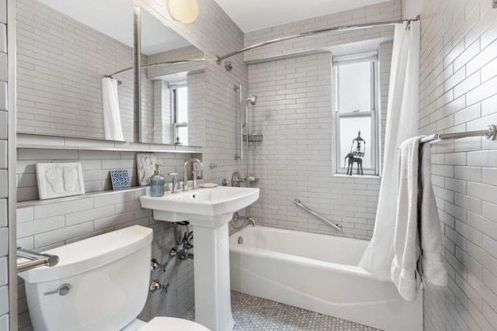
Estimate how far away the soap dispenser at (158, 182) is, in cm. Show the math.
Edges: (157, 163), (157, 197)
Physical size ≈ 21.4 cm
Size in pixels = 197 - 163 = 34 px
Focal length ≈ 240 px
Distance = focal length * physical size / size in pixels = 240 * 21.4 / 34 = 151.1 cm
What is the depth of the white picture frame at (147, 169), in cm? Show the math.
Edges: (145, 153), (147, 185)
Physical size ≈ 22.6 cm
Size in pixels = sqrt((147 - 145)^2 + (185 - 153)^2) = 32 px
Distance = focal length * physical size / size in pixels = 240 * 22.6 / 32 = 169.5 cm
